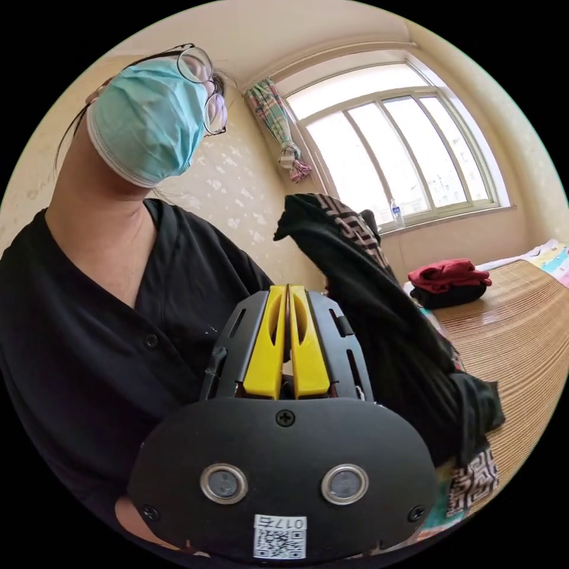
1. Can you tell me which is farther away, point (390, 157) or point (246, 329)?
point (390, 157)
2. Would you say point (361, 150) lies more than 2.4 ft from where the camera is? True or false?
True.
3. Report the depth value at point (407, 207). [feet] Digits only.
4.2
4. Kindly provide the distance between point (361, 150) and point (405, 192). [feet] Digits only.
2.1
